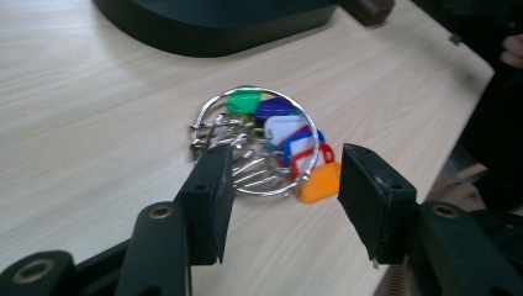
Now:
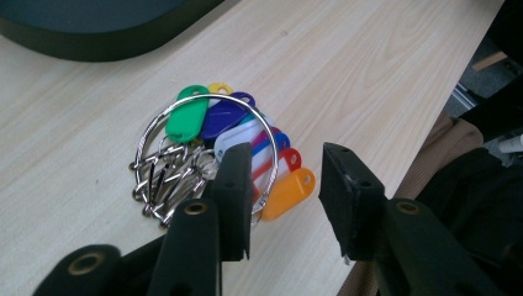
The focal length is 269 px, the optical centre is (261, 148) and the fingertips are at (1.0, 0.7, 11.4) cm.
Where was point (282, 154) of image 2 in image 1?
[320, 147]
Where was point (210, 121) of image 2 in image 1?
[263, 106]
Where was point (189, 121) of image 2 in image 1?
[247, 100]
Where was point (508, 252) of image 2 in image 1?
out of view
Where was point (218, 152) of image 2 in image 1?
[267, 130]
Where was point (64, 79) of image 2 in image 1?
[147, 58]
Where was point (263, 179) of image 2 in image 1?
[304, 162]
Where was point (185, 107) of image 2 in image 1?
[243, 93]
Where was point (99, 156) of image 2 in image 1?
[164, 114]
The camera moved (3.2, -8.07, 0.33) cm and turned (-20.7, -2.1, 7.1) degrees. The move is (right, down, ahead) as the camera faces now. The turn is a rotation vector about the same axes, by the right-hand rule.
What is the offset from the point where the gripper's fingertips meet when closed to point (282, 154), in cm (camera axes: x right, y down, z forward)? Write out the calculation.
Same point in image 1: (320, 147)
Lens distortion: small
Corrected for the turn = (320, 147) rotated by (20.7, 2.1, -7.1) degrees = (328, 36)
Disparity in y = 36 − 154 = -118 px
Pixels from centre = 36 − 148 = -112 px
Depth = (focal length × move down − pixels from centre × move ahead) / disparity = (269 × (-8.07) − (-112) × 0.33) / (-118) = (-2170.83 − (-36.96)) / (-118) = -2133.87 / (-118) = 18.1 cm
Right of the camera = (x − centre x) × depth / focal length = (282 − 261) × 18.1 / 269 = 1.4 cm
Down from the camera = (y − centre y) × depth / focal length = (154 − 148) × 18.1 / 269 = 0.4 cm
From the fingertips = (right, down, depth) − fingertips = (1.4, 0.4, 18.1) − (1.0, 0.7, 11.4) = (0.4, -0.3, 6.7) cm
If I closed now, would that point be between the fingertips? no
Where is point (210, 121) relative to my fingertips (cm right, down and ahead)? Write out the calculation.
Same point in image 1: (263, 106)
Lens distortion: small
Corrected for the turn = (263, 106) rotated by (20.7, 2.1, -7.1) degrees = (261, -5)
Disparity in y = -5 − 121 = -126 px
Pixels from centre = -5 − 148 = -153 px
Depth = (focal length × move down − pixels from centre × move ahead) / disparity = (269 × (-8.07) − (-153) × 0.33) / (-126) = (-2170.83 − (-50.49)) / (-126) = -2120.34 / (-126) = 16.8 cm
Right of the camera = (x − centre x) × depth / focal length = (210 − 261) × 16.8 / 269 = -3.2 cm
Down from the camera = (y − centre y) × depth / focal length = (121 − 148) × 16.8 / 269 = -1.7 cm
From the fingertips = (right, down, depth) − fingertips = (-3.2, -1.7, 16.8) − (1.0, 0.7, 11.4) = (-4.2, -2.4, 5.4) cm
If I closed now, would that point be between the fingertips? no
